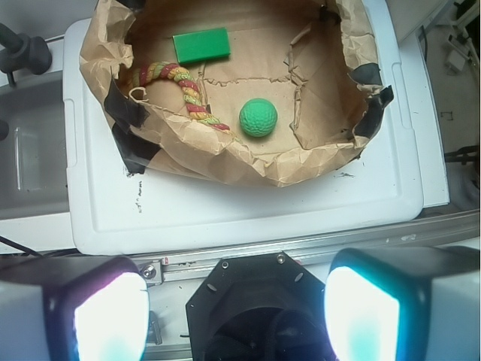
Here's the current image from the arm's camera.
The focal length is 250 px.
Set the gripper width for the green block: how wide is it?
Approximately 0.035 m
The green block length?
Approximately 0.062 m
